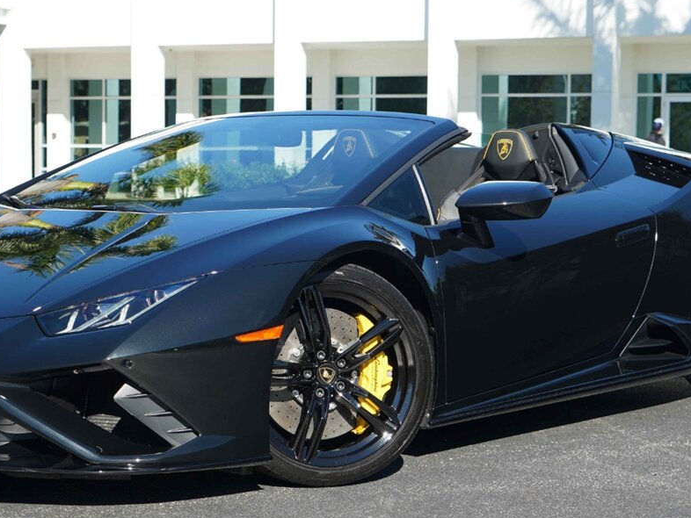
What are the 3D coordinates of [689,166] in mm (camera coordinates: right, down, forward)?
(1518, -409, 6616)

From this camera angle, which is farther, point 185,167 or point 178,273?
point 185,167

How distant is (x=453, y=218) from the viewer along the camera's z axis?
5.54 meters

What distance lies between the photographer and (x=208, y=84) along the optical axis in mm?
37161

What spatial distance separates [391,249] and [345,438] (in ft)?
2.19

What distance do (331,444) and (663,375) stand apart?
1.84m

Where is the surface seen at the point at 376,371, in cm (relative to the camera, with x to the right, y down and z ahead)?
(11, 39, 511)

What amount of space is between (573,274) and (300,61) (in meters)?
28.6

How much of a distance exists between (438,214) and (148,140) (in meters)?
1.46

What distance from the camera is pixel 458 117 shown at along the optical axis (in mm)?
33922

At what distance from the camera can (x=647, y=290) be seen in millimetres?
6137

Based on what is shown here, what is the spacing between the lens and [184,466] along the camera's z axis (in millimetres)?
4446

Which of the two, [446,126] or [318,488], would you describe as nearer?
[318,488]

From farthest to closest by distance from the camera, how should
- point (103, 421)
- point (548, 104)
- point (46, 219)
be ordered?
point (548, 104) > point (46, 219) > point (103, 421)

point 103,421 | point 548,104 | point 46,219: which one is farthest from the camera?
point 548,104

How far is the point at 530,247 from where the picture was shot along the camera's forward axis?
5589 mm

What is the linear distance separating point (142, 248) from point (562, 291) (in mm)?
1776

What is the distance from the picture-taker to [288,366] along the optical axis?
478 cm

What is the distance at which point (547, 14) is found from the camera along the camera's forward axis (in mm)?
32330

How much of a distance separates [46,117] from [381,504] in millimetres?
34795

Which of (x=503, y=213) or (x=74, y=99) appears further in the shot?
(x=74, y=99)

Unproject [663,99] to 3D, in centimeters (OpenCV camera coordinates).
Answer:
(714, -358, 3368)

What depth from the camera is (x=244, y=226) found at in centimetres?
488
